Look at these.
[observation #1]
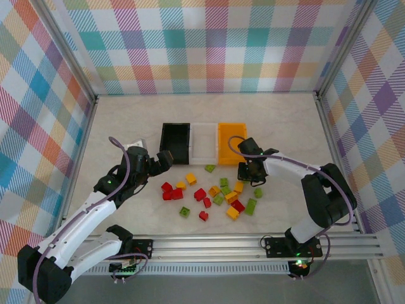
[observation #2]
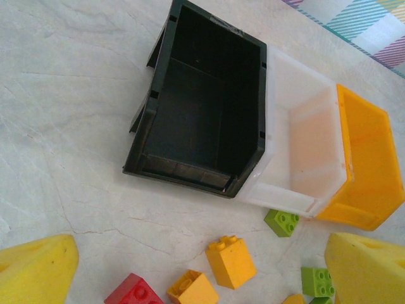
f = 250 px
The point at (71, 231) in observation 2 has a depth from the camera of 8.5 in.
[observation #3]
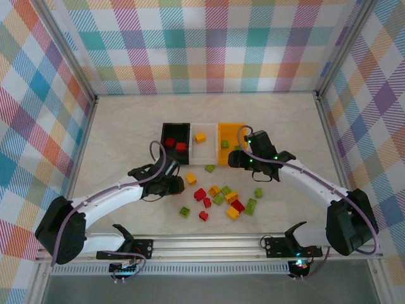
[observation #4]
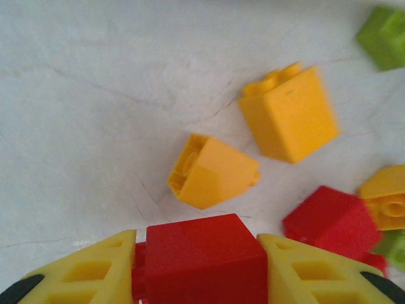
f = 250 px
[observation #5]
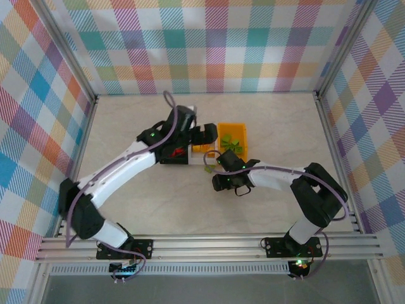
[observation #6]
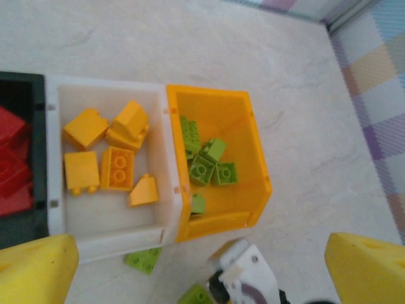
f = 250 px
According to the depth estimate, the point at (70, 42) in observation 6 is 13.3 in from the camera.
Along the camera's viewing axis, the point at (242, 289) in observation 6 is 8.0 in out.
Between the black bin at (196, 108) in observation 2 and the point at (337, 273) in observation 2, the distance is 10.0 in.
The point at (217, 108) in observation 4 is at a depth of 5.5 in.
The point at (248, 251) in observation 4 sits 3.0 in from the camera.
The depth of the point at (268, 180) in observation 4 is 6.1 in.
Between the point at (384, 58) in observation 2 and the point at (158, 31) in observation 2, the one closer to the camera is the point at (158, 31) in observation 2.
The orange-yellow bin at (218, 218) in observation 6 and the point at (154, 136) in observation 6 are 5.0 in apart.
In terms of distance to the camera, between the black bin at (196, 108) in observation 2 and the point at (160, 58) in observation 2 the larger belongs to the black bin at (196, 108) in observation 2.
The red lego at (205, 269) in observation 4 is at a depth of 2.7 in.
